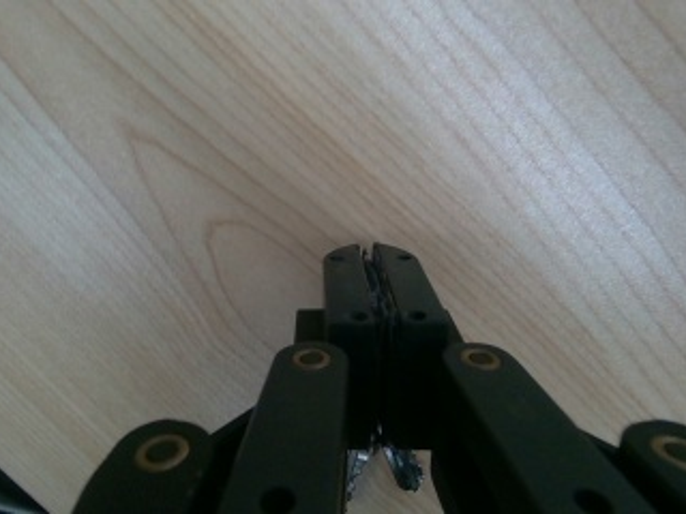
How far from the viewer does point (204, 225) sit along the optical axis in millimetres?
115

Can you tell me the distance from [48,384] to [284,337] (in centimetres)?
6.9

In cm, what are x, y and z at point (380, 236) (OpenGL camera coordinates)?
(0.9, 0.5, -11.4)

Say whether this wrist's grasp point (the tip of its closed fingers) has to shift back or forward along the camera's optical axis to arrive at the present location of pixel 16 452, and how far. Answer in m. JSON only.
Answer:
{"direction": "forward", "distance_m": 0.018}

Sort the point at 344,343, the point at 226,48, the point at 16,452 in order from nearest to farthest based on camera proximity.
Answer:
the point at 344,343, the point at 226,48, the point at 16,452

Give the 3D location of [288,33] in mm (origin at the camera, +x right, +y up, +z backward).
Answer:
(-12, 50, -104)

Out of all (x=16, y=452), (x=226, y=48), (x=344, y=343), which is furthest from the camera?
(x=16, y=452)

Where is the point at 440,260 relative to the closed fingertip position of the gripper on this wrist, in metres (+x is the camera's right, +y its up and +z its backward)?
(0.019, 0.006, -0.002)

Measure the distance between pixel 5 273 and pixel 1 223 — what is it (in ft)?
0.043

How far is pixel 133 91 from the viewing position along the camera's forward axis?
0.353 ft

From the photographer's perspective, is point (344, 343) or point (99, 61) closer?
point (344, 343)

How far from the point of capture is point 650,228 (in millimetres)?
111

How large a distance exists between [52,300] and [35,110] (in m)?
0.049

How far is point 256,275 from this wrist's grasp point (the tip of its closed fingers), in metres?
0.027

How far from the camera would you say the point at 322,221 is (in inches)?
4.46

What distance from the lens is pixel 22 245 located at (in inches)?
4.62

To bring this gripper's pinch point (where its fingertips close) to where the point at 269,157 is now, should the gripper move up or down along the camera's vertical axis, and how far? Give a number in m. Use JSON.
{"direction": "up", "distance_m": 0.030}

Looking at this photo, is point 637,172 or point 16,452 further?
point 16,452

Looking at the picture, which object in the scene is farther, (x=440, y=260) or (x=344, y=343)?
(x=440, y=260)

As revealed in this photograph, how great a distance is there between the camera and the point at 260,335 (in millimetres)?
121

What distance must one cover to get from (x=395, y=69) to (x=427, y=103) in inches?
0.41

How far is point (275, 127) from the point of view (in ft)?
0.356

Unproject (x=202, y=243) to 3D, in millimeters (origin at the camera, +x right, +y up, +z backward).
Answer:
(-35, 3, -115)

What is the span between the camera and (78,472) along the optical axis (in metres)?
0.132

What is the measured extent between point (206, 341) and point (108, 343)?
0.027 metres

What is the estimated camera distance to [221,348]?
4.80 inches
